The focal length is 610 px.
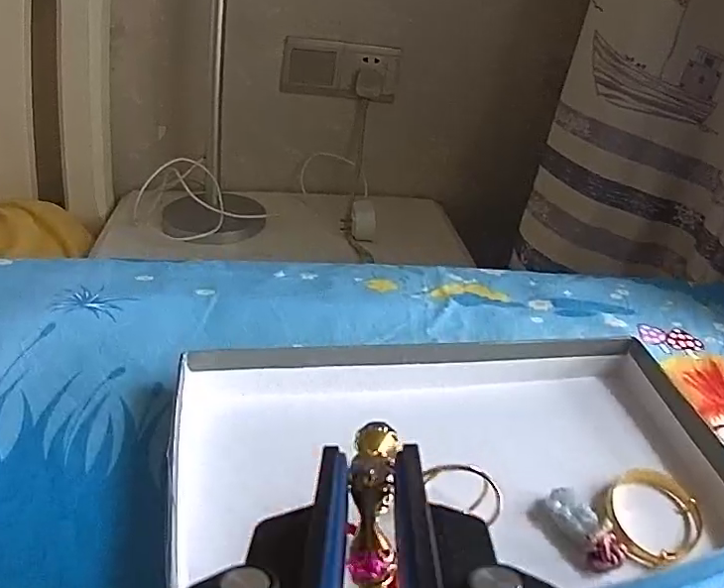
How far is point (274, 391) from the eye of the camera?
336 millimetres

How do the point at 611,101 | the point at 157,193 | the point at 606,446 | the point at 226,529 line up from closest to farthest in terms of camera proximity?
the point at 226,529 < the point at 606,446 < the point at 611,101 < the point at 157,193

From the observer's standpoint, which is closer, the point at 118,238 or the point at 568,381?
the point at 568,381

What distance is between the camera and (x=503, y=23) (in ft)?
2.829

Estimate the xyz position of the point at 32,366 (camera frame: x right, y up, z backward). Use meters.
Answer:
(-0.198, -0.042, -0.328)

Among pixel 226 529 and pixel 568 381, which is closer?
pixel 226 529

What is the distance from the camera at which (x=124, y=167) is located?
2.944 feet

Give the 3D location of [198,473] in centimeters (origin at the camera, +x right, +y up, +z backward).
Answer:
(-7.9, -8.7, -28.1)

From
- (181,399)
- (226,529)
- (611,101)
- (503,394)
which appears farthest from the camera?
(611,101)

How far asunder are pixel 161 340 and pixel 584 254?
522 millimetres

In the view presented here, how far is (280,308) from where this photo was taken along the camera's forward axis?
0.410 meters

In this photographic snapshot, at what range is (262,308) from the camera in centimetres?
40.8

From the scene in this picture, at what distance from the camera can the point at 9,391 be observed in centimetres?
31.0

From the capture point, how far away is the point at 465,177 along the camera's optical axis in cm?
99.0

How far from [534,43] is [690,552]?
0.822 meters

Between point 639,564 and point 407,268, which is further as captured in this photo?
point 407,268

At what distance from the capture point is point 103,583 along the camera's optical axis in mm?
225

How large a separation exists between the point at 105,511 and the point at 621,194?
0.631 meters

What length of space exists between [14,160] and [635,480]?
3.014 ft

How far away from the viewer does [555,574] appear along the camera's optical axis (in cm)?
25.2

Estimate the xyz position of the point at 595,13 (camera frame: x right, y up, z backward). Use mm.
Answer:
(286, 350, -661)

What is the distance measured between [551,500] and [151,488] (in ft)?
0.646

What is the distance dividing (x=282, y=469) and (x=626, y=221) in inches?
21.65
